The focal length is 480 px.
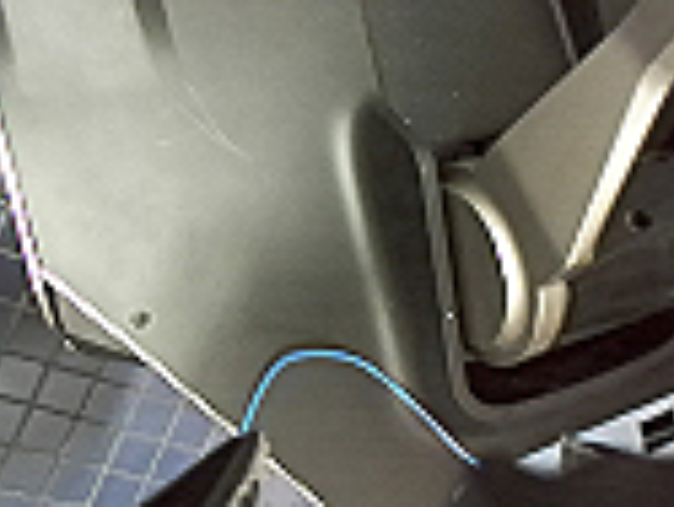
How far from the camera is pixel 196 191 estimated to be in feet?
0.94

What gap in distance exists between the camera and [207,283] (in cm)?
28.9

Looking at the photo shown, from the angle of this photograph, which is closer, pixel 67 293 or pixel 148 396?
pixel 67 293

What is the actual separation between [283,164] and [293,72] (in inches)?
2.26

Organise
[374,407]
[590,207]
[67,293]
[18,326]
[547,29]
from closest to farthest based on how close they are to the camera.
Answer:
[590,207], [67,293], [374,407], [547,29], [18,326]

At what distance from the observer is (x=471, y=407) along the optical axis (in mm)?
309

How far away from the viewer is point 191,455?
609 mm

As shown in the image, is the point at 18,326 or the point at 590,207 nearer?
the point at 590,207

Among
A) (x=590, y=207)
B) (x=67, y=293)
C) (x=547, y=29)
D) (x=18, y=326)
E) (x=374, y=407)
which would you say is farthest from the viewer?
(x=18, y=326)

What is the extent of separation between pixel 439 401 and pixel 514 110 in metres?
0.23

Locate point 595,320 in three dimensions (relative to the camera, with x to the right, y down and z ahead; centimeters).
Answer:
(14.5, 3.8, 27.1)

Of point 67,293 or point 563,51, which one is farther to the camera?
point 563,51

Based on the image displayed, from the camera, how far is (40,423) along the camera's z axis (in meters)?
0.55

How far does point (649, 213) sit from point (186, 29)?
263mm

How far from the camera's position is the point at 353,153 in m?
0.30

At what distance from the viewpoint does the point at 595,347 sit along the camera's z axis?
376mm

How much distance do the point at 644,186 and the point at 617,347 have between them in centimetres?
20.4

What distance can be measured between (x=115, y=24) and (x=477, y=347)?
283mm

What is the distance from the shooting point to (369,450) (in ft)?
1.02

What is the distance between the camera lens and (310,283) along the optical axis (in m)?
0.30

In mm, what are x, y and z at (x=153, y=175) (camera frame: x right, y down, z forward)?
(-107, -46, 280)

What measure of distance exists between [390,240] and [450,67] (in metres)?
0.16

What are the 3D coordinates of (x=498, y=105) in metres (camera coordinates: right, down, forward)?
(0.125, -0.115, 0.379)
